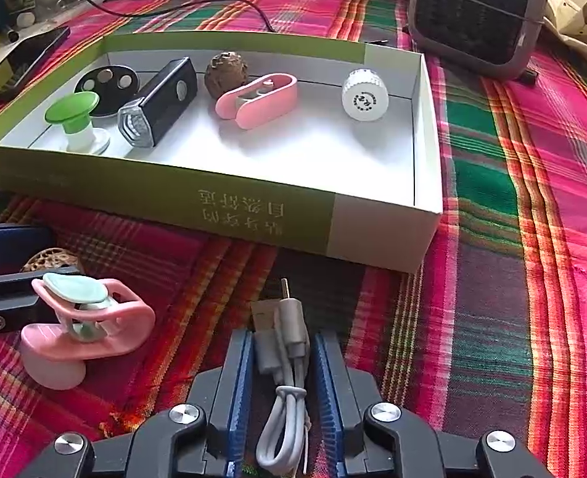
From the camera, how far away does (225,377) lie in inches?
3.60

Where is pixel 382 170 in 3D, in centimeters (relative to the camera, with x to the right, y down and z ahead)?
(4.5, -3.4, 18.6)

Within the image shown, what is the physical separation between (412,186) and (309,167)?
2.03 inches

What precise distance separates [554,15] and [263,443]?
0.56 m

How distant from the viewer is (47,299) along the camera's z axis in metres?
0.09

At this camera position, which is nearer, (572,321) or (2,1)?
(572,321)

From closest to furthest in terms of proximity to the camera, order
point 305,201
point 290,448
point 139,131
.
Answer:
point 290,448, point 305,201, point 139,131

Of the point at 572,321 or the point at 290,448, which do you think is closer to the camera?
the point at 290,448

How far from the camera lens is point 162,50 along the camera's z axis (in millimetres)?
244

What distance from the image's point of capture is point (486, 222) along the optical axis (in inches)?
6.64

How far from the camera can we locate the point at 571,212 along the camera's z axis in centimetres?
17.6

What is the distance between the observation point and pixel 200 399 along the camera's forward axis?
84mm

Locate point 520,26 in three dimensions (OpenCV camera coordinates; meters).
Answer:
(0.181, -0.168, 0.226)

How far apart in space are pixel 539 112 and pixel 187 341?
0.30 meters

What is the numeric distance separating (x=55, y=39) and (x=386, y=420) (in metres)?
0.46

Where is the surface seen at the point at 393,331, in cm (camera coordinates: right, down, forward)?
(3.7, 3.4, 13.3)

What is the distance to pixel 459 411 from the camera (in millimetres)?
112

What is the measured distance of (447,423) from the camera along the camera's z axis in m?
0.11

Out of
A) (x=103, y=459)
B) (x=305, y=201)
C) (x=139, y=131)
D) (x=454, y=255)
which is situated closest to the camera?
(x=103, y=459)

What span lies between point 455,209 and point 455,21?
197 mm

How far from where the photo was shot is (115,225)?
0.536 ft

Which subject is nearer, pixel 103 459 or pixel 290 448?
pixel 103 459

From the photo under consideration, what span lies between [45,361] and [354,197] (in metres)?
0.12
